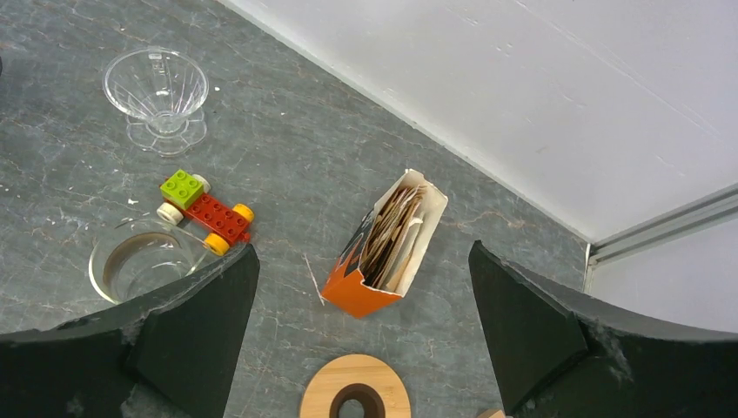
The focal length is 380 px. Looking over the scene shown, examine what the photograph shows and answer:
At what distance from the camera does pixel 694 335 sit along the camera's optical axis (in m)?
0.061

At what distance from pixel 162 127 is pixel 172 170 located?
0.195 ft

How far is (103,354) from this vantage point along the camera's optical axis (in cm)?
6.3

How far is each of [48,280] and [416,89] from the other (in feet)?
1.748

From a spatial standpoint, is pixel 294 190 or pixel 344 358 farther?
pixel 294 190

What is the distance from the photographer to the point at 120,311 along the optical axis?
3.28 inches

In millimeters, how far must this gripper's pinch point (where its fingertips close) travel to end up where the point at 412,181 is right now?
277

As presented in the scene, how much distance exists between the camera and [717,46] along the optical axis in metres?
0.394

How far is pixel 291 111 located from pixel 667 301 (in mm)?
581

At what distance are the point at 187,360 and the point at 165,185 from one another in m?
0.365

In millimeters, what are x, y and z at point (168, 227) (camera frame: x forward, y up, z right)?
(436, -20, -232)

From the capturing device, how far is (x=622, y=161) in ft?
1.744

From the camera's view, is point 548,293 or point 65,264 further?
point 65,264

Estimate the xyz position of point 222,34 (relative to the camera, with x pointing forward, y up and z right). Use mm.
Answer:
(586, 276, -227)

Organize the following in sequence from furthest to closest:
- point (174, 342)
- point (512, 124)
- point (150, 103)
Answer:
1. point (512, 124)
2. point (150, 103)
3. point (174, 342)

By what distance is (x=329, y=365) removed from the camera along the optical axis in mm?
402

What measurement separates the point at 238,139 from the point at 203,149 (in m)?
0.048

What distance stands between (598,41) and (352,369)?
0.472 meters

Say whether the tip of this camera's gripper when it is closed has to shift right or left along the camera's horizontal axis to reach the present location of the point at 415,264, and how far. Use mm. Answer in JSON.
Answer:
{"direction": "right", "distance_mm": 49}

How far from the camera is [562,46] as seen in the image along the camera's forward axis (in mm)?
461

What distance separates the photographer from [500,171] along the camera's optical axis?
636 mm

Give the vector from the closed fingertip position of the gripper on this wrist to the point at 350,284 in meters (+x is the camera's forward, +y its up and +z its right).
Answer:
(0.223, -0.056, -0.015)

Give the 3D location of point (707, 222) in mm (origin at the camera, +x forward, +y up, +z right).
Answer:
(505, -17, 460)

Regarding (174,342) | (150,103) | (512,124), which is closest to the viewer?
(174,342)

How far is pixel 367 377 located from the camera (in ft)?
1.340

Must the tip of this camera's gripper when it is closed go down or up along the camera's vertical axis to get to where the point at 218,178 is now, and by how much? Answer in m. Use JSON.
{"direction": "up", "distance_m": 0.058}

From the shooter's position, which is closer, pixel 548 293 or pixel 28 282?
pixel 548 293
